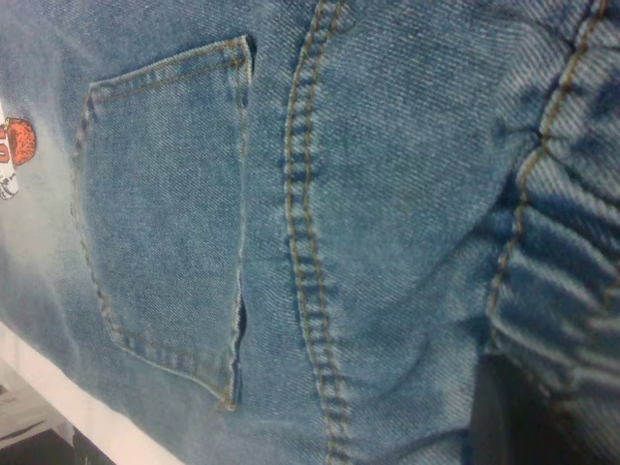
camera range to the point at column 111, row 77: 21.1 cm.
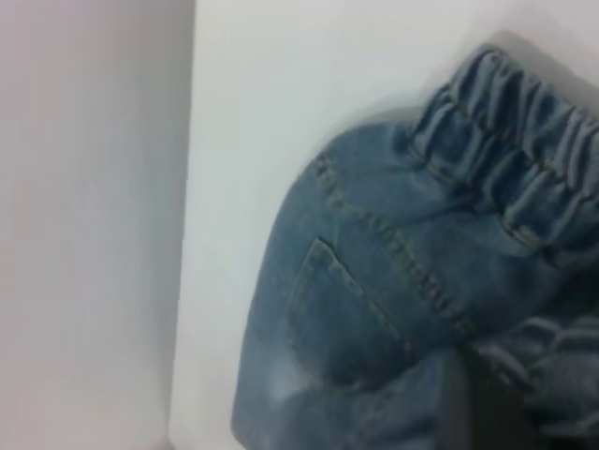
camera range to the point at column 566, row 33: 24.0 cm.
